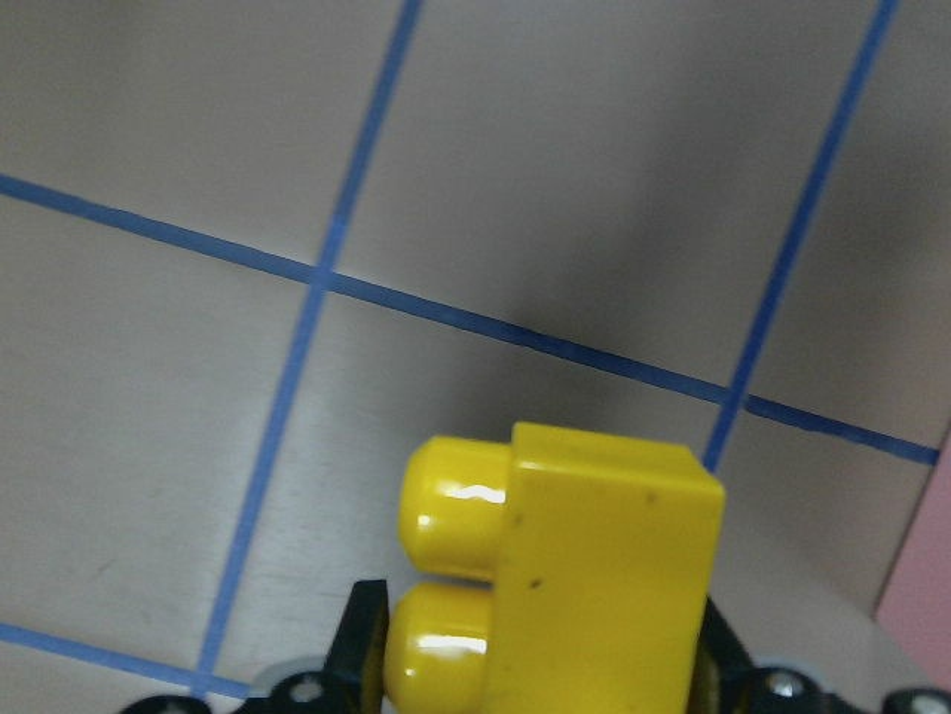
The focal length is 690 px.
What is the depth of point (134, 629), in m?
0.389
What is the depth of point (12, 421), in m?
0.372
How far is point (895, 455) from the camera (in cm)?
39.2
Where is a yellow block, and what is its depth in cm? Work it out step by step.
Location: (589, 528)
Endpoints: (418, 564), (705, 592)
Size in pixels = sqrt((705 - 418)^2 + (592 - 564)^2) = 288 px
True size: about 5.1 cm
Distance = focal length * true size / size in pixels = 690 * 5.1 / 288 = 12.2 cm
